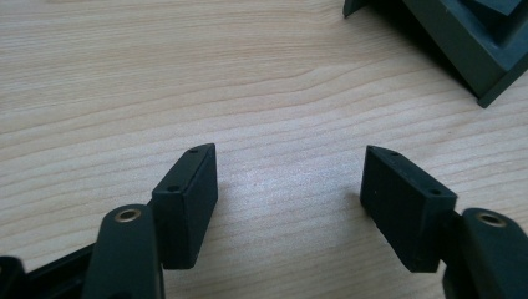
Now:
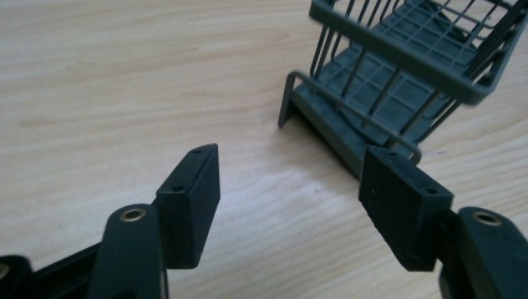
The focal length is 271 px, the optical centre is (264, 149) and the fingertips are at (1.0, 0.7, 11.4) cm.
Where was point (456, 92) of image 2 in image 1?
out of view
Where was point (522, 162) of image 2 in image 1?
out of view
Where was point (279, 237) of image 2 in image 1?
[336, 135]
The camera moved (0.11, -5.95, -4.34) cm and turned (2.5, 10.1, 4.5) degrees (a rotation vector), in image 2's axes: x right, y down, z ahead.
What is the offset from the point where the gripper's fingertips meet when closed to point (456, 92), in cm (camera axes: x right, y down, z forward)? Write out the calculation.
Same point in image 1: out of view, so can't triangulate
Depth by eye ≈ 12.3 cm
Right of the camera = (x − centre x) × depth ÷ focal length = (456 − 264) × 12.3 ÷ 271 = 8.7 cm
Down from the camera = (y − centre y) × depth ÷ focal length = (92 − 149) × 12.3 ÷ 271 = -2.6 cm
From the fingertips = (right, down, depth) − fingertips = (8.7, -2.6, 12.3) − (1.0, 0.7, 11.4) = (7.7, -3.3, 0.9) cm
Would closing now pinch that exact spot? no
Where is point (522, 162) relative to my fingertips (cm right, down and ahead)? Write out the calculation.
Same point in image 1: out of view, so can't triangulate
Depth by eye ≈ 22.9 cm
Right of the camera ≈ 22.0 cm
Down from the camera ≈ 1.1 cm
From the fingertips = (right, down, depth) − fingertips = (22.0, 1.1, 22.9) − (1.0, 0.7, 11.4) = (21.0, 0.4, 11.5) cm
Would closing now pinch that exact spot? no
